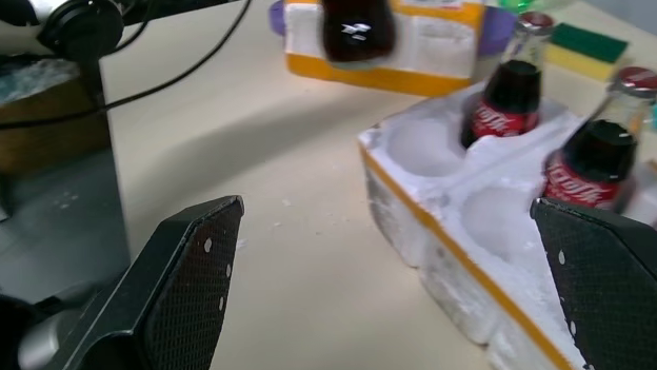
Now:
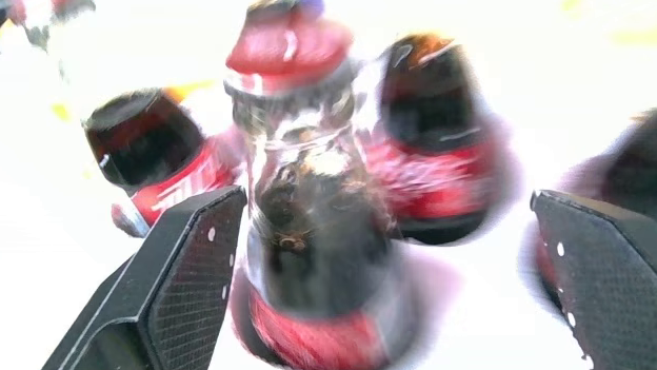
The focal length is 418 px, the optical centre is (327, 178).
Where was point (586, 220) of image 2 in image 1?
on the gripper
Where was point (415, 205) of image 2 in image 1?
hidden
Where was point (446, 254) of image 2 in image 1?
hidden
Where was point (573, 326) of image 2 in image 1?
on the gripper
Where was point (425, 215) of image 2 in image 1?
hidden
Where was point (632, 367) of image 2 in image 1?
on the gripper
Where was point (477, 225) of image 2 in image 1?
hidden
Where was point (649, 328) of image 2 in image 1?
on the gripper
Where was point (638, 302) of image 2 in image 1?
on the gripper
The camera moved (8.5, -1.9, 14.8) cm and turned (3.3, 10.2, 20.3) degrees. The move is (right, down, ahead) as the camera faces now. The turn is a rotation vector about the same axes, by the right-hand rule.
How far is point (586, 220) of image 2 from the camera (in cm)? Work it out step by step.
Match in image 1: it moves with the camera, so can't triangulate
Depth ≈ 8.0 cm
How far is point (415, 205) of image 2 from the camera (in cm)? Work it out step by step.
Match in image 1: hidden, so can't triangulate
Depth ≈ 18.9 cm
